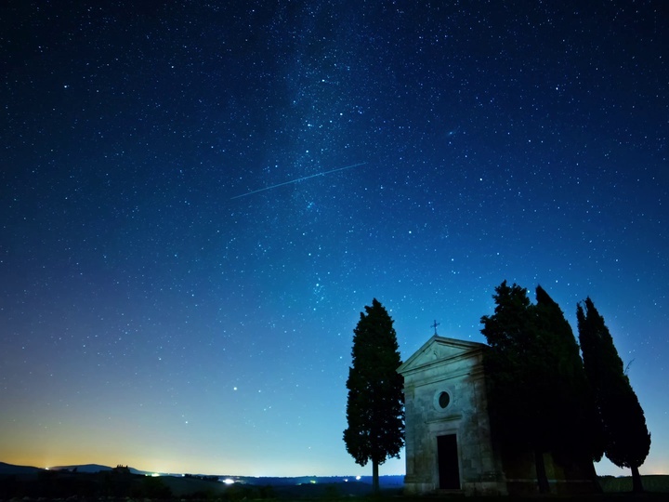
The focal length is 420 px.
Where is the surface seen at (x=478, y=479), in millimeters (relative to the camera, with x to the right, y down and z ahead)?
(7698, 12285, 21778)

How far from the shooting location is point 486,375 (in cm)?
2308

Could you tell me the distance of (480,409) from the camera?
23029mm

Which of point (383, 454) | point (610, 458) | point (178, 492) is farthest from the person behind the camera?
point (178, 492)

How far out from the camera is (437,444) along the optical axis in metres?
24.7

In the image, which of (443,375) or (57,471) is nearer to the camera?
(443,375)

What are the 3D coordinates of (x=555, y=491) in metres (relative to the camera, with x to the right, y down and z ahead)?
(11.43, 12.55, 20.84)

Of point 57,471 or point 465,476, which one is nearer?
point 465,476

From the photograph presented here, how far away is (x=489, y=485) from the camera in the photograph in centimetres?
2117

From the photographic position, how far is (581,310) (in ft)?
83.4

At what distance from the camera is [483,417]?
22.7m

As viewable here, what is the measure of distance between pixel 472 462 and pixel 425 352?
6.89 meters

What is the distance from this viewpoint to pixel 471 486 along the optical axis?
2189cm

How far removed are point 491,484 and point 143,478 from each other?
848 inches

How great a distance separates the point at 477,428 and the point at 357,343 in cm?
1131

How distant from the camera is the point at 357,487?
70.3 meters

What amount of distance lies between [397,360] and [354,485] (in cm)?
5706

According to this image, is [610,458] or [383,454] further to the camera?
[383,454]

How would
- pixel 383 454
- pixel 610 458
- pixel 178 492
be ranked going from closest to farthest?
pixel 610 458
pixel 383 454
pixel 178 492

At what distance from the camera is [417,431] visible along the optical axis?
25.9m

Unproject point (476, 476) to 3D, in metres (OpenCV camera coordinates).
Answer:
(7.66, 12.23, 21.95)

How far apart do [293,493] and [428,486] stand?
1494cm

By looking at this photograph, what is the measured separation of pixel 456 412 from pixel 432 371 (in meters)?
2.94
